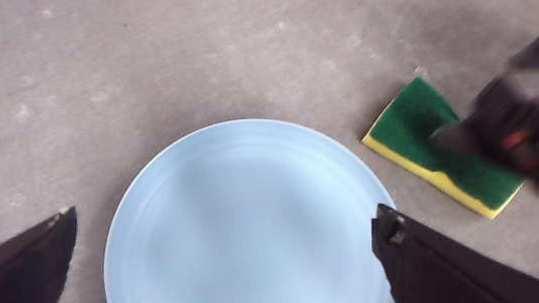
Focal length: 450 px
**Question:** fingers to the sponge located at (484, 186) how far
I need it in centimeters. Format: JSON
**Answer:** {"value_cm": 27.0}

**Question:** How far is it, along the gripper's heading, from the fingertips to the plate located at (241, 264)? I need it in centimeters. Format: JSON
**Answer:** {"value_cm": 15.3}

**Question:** How far apart sideways are the gripper tips and the plate, and in what direction? I need it in centimeters. Format: JSON Positive means right.
**Answer:** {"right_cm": 1.1}

**Question:** In the wrist camera, up or down from the end effector centerline, how far is the plate? I need it in centimeters. Format: JSON Use signs: + is down.
**Answer:** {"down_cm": 13.0}

